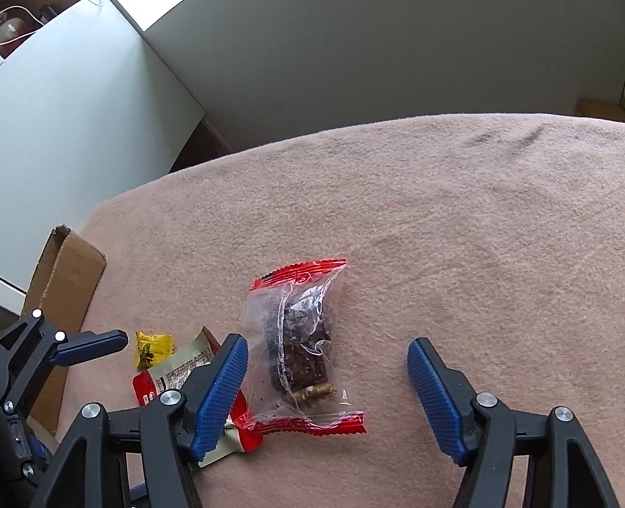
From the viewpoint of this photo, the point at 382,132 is 18.5 cm away.
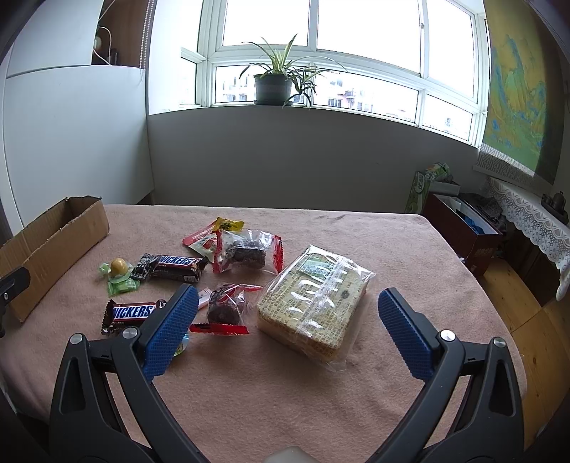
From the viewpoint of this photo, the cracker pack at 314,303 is 17.8 cm away.
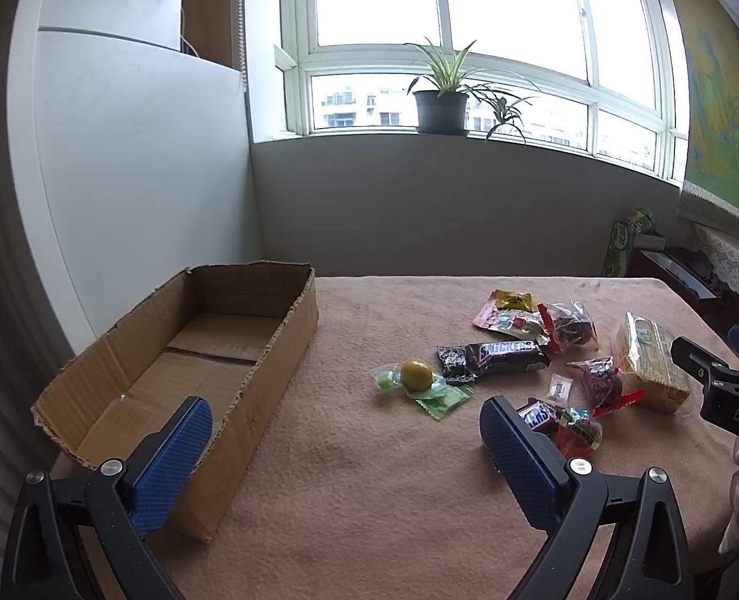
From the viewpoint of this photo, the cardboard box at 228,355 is 28.1 cm away.
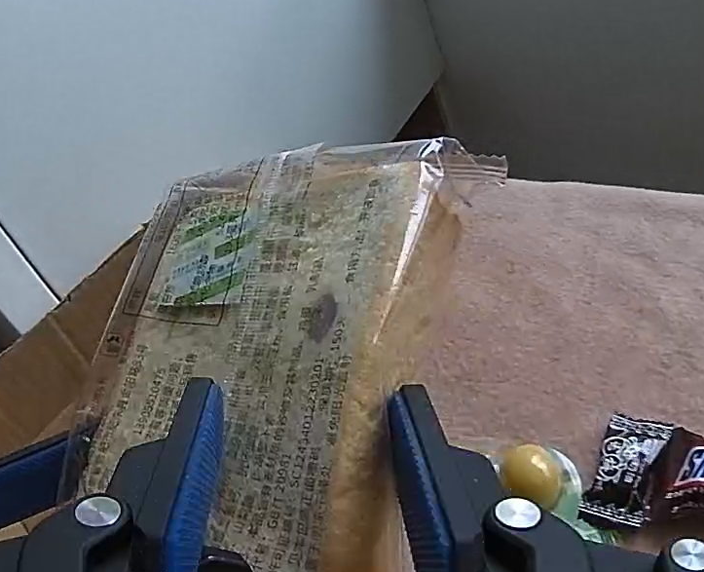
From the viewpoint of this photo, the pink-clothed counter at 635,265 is 29.0 cm away.
